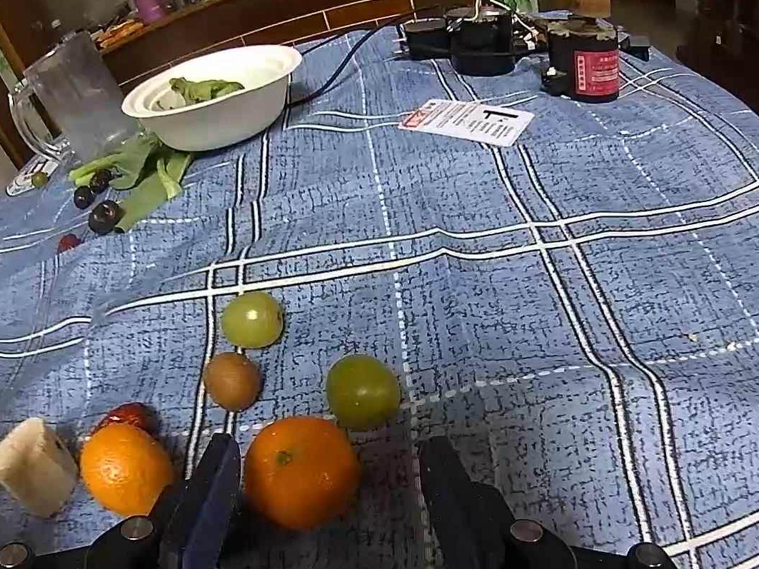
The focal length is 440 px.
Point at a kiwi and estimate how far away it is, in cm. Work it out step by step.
Location: (230, 379)
Endpoints: (207, 362), (257, 399)
Size in pixels = √((257 − 207)² + (399 − 362)²) = 62 px
Actual size ≈ 2.4 cm
Distance = focal length × actual size / size in pixels = 440 × 2.4 / 62 = 17.0 cm
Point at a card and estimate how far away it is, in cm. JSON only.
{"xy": [466, 120], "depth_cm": 26.2}
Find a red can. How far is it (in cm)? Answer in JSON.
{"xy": [594, 70], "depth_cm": 22.8}
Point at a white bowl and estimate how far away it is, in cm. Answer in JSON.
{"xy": [219, 116], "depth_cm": 28.4}
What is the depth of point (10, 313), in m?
0.270
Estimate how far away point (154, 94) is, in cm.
32.6
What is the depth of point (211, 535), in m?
0.082
